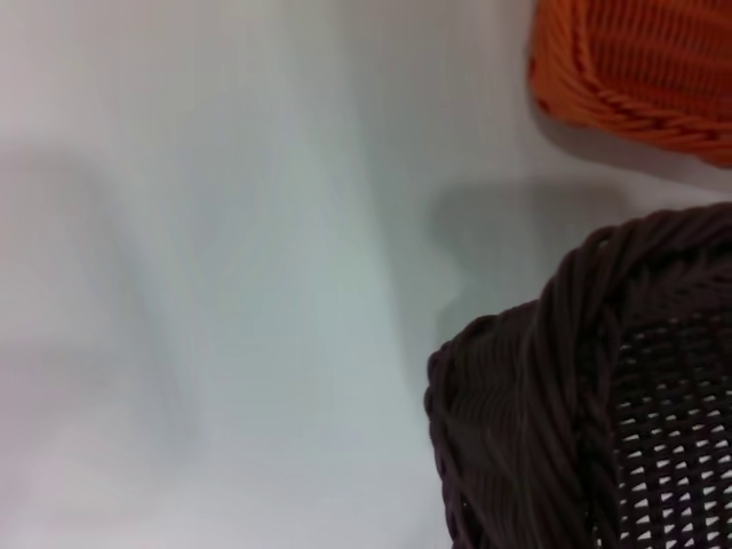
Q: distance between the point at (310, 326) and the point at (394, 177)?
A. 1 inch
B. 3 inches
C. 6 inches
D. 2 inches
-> B
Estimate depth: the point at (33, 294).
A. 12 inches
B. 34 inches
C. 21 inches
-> A
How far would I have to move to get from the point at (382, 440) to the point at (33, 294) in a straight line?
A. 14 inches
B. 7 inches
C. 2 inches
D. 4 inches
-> B
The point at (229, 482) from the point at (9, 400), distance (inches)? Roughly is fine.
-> 4 inches.
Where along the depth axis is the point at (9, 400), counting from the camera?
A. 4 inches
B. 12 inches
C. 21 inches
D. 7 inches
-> B
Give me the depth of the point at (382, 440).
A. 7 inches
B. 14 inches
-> B
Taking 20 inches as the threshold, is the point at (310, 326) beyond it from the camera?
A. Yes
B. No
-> B
